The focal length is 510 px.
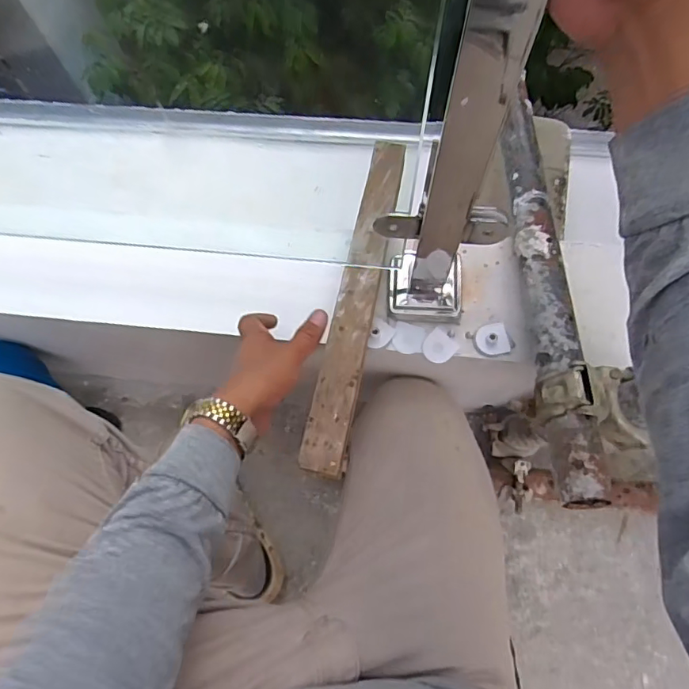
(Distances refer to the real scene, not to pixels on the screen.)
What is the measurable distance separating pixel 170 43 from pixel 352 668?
2.319 meters

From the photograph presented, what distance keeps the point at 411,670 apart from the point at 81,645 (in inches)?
10.64

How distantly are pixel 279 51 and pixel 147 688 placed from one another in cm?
255.8

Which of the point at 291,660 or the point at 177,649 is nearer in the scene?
the point at 177,649

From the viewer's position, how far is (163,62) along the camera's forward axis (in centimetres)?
205.6

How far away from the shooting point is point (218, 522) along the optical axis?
376 millimetres

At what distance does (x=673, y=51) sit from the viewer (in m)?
0.212

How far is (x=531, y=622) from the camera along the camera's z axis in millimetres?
759

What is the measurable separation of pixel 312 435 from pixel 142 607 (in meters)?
0.223

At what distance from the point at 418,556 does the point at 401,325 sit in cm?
25.0

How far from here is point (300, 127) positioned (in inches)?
48.06

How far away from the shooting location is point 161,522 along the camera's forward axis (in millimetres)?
341

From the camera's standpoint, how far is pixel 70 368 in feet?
2.943

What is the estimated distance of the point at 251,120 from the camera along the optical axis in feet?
3.925

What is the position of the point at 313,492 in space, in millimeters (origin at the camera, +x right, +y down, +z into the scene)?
(-51, 243, 835)

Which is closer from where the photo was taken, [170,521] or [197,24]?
[170,521]

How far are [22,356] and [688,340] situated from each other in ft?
2.762

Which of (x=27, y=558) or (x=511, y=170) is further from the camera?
(x=511, y=170)

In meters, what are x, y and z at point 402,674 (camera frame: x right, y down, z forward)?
(0.048, 0.274, 0.422)

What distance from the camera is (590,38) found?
0.238m

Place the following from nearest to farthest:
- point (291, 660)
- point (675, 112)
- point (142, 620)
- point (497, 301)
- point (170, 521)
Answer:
point (675, 112)
point (142, 620)
point (170, 521)
point (291, 660)
point (497, 301)

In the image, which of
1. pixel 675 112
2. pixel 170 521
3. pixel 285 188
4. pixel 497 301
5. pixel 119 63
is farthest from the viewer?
pixel 119 63

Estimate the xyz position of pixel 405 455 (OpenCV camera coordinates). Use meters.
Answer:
(0.068, 0.126, 0.574)
